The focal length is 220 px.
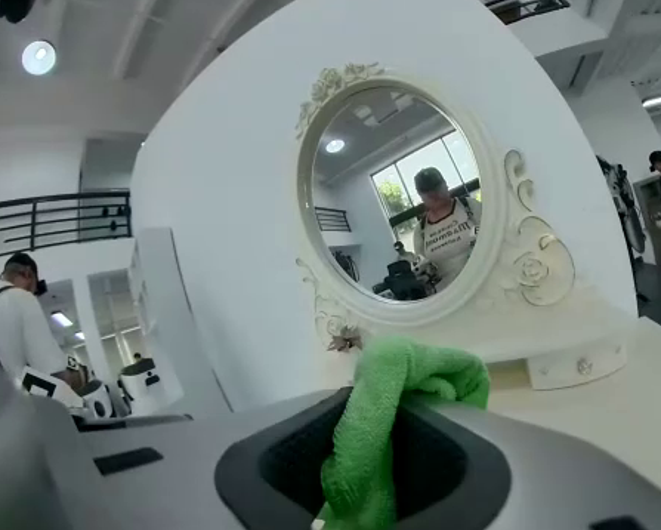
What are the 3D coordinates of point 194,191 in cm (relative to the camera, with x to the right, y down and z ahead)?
(-77.3, -40.9, 117.3)

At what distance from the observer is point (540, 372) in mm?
234

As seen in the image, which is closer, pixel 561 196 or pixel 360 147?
pixel 561 196

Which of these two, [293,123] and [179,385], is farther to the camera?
[179,385]

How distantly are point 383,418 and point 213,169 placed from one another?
1204 mm

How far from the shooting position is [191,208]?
1219 mm

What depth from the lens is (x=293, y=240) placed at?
68.0cm

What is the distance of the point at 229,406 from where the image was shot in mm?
1356

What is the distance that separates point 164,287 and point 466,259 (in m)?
1.704

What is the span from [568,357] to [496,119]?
452 millimetres

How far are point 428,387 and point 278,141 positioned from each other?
2.533 feet

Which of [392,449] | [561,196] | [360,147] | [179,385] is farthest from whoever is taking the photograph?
[179,385]

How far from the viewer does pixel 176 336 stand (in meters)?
1.318

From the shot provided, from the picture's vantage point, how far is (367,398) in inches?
3.24

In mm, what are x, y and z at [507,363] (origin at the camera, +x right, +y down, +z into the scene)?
(367, 209, 353)

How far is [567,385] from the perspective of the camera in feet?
0.656

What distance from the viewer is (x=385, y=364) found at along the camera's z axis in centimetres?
8.8

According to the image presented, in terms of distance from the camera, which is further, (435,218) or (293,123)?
(293,123)

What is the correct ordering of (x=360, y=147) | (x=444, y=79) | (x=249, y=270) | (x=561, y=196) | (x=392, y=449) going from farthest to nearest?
(x=249, y=270)
(x=360, y=147)
(x=444, y=79)
(x=561, y=196)
(x=392, y=449)

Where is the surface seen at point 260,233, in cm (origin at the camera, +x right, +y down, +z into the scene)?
(-24.5, -11.1, 78.4)

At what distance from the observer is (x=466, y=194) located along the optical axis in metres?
0.397

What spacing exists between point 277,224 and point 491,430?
28.78 inches

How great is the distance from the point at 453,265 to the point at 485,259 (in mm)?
75
